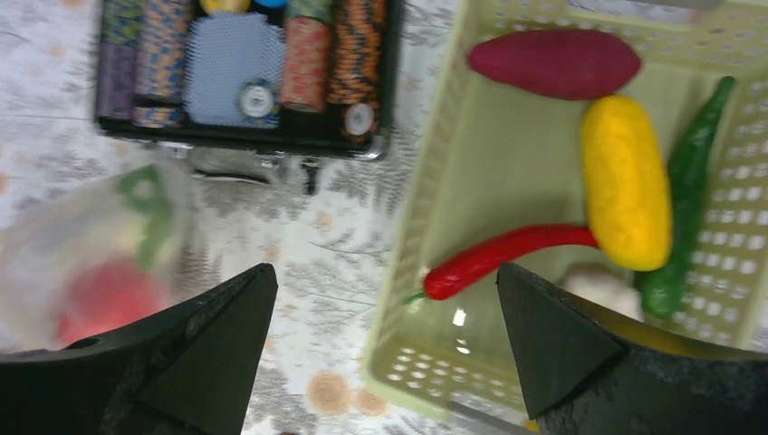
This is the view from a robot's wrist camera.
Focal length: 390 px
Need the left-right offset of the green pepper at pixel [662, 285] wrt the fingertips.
Right: 19.1 cm.
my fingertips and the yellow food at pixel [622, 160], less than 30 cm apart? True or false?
True.
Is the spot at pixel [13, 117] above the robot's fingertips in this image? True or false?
True.
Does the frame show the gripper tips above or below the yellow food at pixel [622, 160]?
Below.
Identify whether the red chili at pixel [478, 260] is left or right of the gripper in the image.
Right.
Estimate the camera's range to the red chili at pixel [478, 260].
About 30.1 cm.
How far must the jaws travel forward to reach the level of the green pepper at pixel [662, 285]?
About 5.7 cm.
